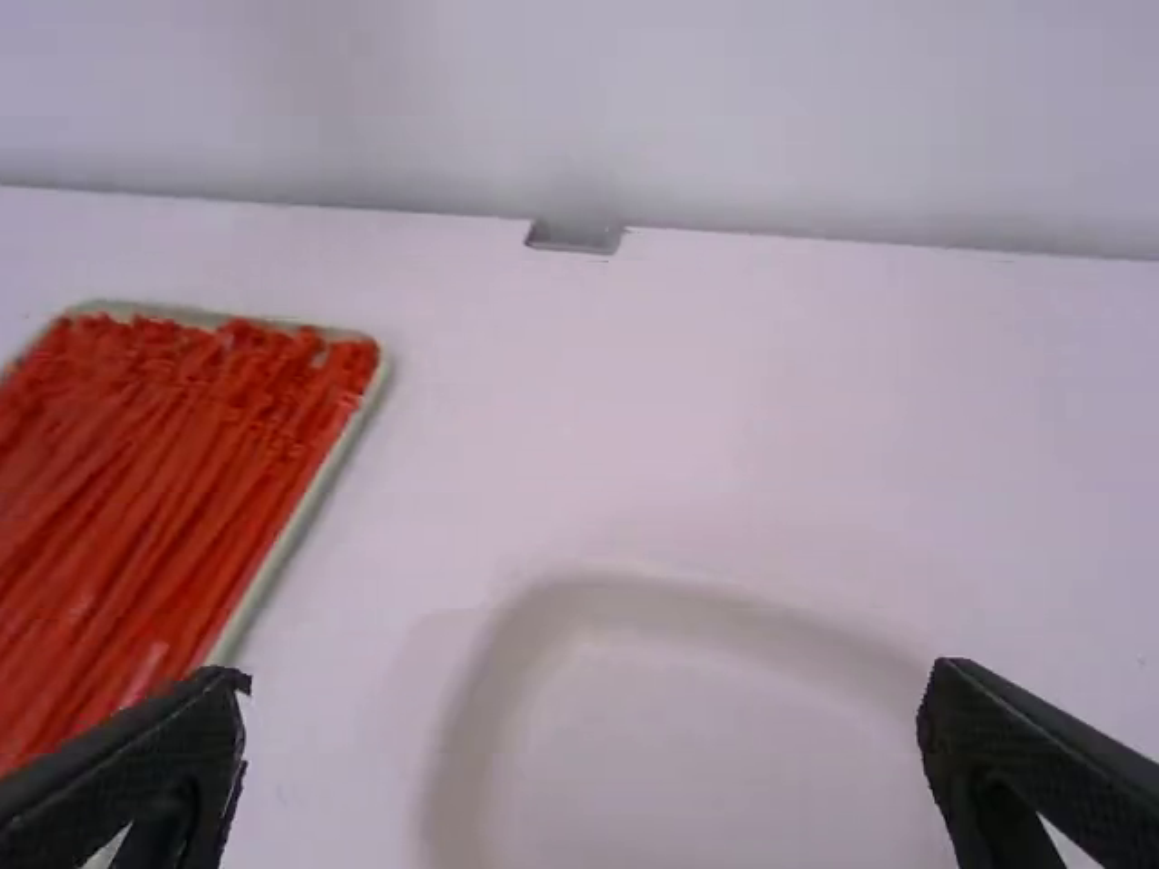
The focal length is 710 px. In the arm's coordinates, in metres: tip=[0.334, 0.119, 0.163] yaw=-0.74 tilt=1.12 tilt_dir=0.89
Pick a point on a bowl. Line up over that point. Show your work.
Bowl: pixel (670, 726)
Spot straight below the gripper: below the image
Offset right in the image ≈ 0.007 m
Offset up in the image ≈ 0.053 m
Image right, in the arm's axes = (cos(yaw), sin(yaw)) = (cos(-0.74), sin(-0.74)) = (0.738, -0.674)
Image up, in the arm's axes = (-sin(yaw), cos(yaw)) = (0.674, 0.738)
Move = offset right × image right + offset up × image up = 0.007 × (0.738, -0.674) + 0.053 × (0.674, 0.738) = (0.041, 0.034) m
New position = tip + move = (0.334, 0.119) + (0.041, 0.034) = (0.375, 0.153) m
Distance to move = √(0.041² + 0.034²) = 0.053 m
Lined up before moving (within 0.02 m)? 0.053 ≥ 0.02, so no
